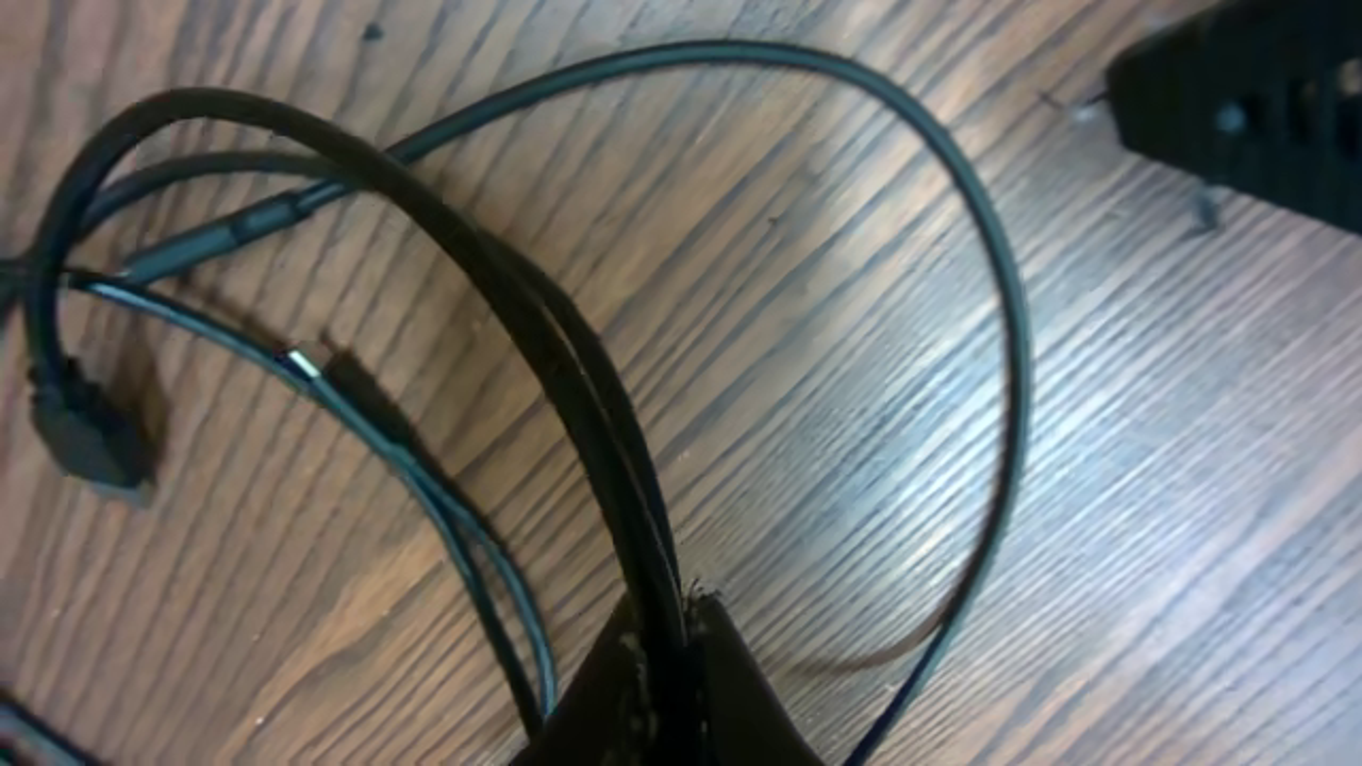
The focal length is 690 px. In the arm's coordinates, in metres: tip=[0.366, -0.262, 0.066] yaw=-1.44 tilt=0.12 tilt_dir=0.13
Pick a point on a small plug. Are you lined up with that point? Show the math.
Small plug: at (96, 443)
Spot straight below the gripper: (679, 427)
Offset right in the picture ≈ -0.132 m
Offset up in the picture ≈ -0.002 m
Picture right, in the arm's axes = (cos(yaw), sin(yaw)) = (cos(-1.44), sin(-1.44)) = (0.130, -0.991)
Picture up, in the arm's axes = (-sin(yaw), cos(yaw)) = (0.991, 0.130)
Move = offset right * picture right + offset up * picture up = -0.132 * (0.130, -0.991) + (-0.002) * (0.991, 0.130) = (-0.019, 0.131) m
Goal = tip + move = (0.366, -0.262) + (-0.019, 0.131) = (0.347, -0.131) m
Length of the move = sqrt((-0.019)^2 + 0.131^2) = 0.132 m
Lined up (within 0.02 m)? 0.132 >= 0.02, so no
